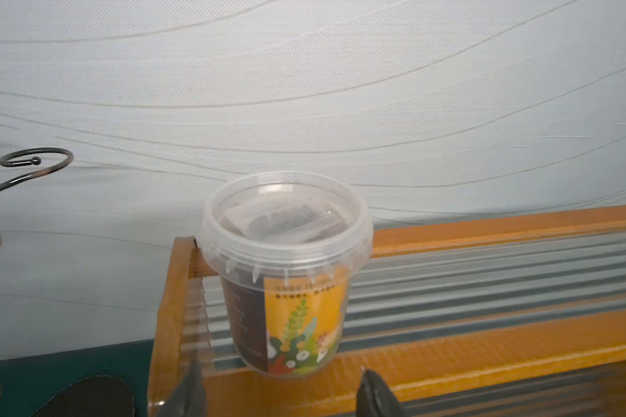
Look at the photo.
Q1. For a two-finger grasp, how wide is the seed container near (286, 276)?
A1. roughly 56 millimeters

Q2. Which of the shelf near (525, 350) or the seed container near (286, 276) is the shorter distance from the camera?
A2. the seed container

